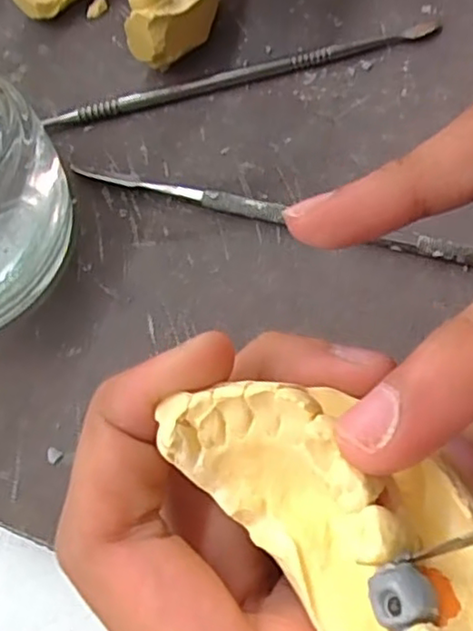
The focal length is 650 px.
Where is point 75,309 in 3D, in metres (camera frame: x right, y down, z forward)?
(-0.045, -0.002, 0.183)

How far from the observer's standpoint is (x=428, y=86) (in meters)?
0.21

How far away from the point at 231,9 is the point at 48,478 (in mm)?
171

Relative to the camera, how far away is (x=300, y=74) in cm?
21.4

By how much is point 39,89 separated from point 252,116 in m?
0.07

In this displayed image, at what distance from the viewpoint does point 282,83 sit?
0.21 meters

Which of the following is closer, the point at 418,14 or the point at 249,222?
the point at 249,222

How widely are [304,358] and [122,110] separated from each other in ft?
0.43

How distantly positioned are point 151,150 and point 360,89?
0.07 meters

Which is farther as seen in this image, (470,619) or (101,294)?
(101,294)

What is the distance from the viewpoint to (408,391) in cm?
8.9

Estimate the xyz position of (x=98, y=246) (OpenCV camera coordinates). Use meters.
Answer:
(-0.040, -0.020, 0.191)

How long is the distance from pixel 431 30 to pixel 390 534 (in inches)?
7.27

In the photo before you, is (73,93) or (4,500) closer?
(4,500)

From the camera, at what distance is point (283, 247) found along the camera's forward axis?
0.615ft

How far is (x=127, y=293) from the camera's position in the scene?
7.24 inches

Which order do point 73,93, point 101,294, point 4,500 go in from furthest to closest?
point 73,93
point 101,294
point 4,500

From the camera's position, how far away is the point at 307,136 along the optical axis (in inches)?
8.05

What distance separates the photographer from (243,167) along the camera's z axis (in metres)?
0.20

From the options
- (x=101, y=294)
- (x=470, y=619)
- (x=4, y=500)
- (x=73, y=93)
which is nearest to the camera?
(x=470, y=619)

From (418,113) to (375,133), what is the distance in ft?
0.05

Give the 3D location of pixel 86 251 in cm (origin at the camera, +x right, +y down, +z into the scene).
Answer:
(-4.4, -1.9, 19.1)

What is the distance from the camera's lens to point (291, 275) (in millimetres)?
182
